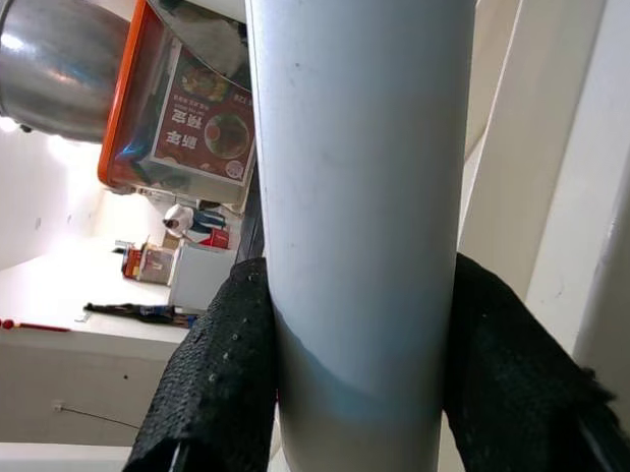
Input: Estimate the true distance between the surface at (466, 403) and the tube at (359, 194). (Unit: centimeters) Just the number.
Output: 3.9
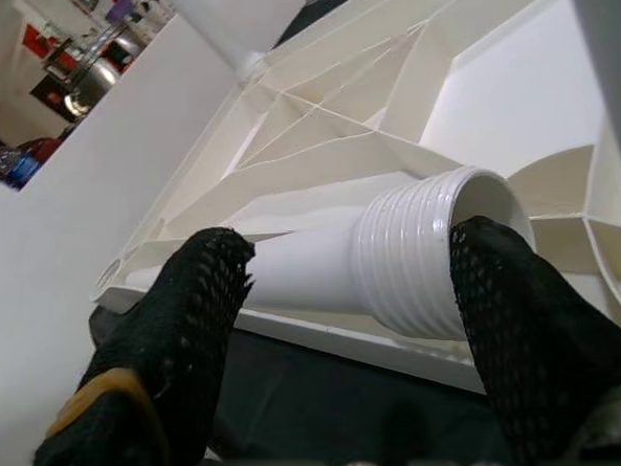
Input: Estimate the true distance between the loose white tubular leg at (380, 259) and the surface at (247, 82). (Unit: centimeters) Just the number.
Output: 48.0
